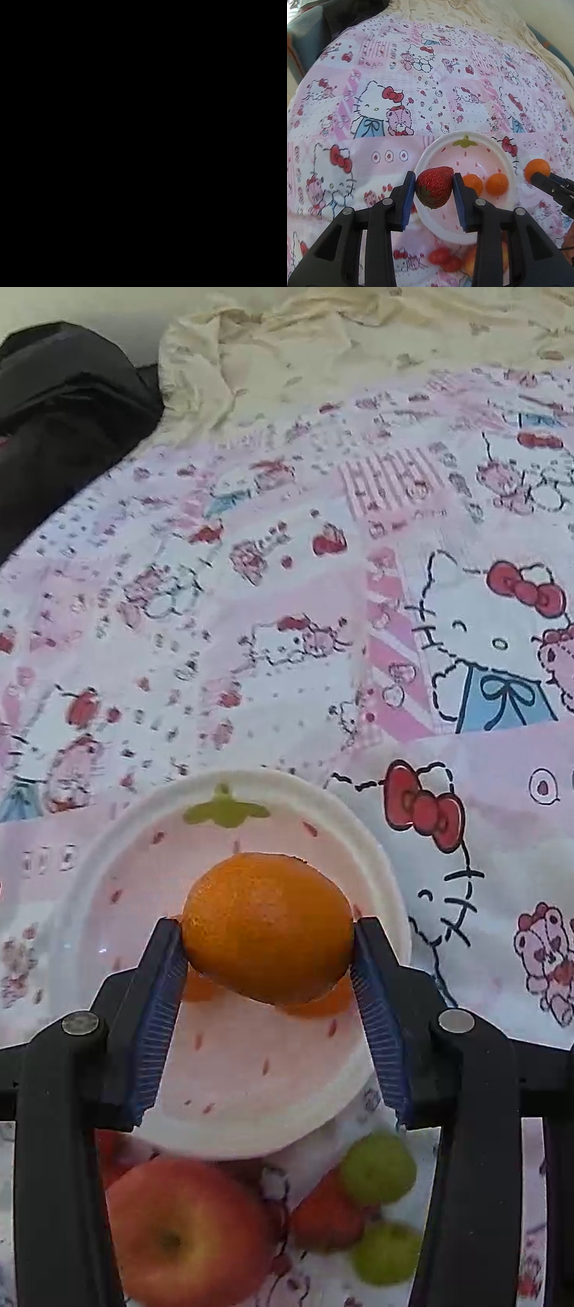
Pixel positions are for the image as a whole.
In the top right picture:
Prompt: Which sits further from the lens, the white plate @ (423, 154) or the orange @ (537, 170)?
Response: The white plate

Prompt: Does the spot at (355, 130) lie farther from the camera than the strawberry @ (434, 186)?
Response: Yes

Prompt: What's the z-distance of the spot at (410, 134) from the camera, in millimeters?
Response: ~219 millimeters

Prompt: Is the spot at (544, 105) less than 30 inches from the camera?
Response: Yes

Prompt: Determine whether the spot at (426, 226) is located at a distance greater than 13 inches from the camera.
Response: No

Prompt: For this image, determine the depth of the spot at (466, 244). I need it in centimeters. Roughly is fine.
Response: ~17 centimeters

